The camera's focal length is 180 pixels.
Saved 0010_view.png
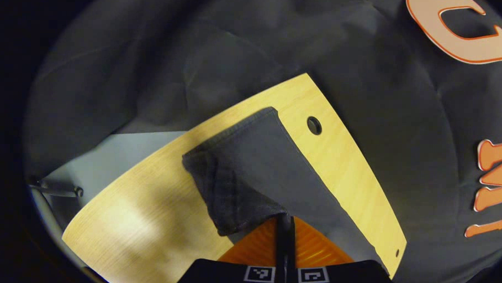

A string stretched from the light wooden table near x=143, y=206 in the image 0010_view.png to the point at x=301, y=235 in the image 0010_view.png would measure 21.5 cm.
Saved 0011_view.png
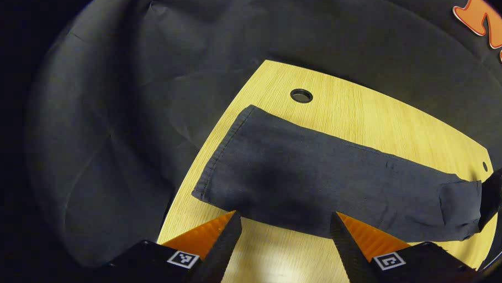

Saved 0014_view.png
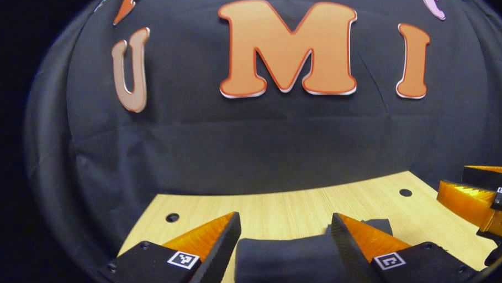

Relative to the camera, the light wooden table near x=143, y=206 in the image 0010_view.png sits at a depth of 20.1 cm.
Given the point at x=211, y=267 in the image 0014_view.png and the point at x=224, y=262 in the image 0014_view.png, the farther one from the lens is the point at x=224, y=262 in the image 0014_view.png.
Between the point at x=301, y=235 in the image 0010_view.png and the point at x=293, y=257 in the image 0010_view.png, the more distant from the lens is the point at x=301, y=235 in the image 0010_view.png.
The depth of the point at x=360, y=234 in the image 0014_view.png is 8.8 cm.
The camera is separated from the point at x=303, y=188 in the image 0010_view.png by 35.0 cm.
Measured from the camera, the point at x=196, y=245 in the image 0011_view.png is 8.7 cm away.
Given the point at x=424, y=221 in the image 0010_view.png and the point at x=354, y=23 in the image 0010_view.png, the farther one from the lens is the point at x=424, y=221 in the image 0010_view.png.
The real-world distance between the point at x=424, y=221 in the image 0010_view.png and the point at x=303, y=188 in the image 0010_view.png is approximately 74.3 cm.
